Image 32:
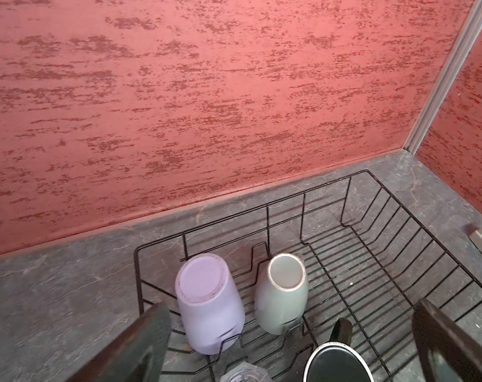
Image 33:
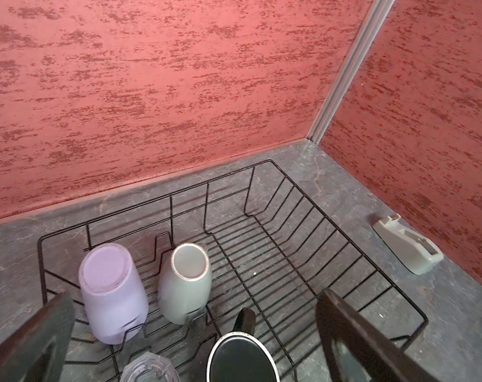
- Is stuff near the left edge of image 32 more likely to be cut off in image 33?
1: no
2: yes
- 2
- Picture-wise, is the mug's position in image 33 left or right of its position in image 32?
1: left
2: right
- 1
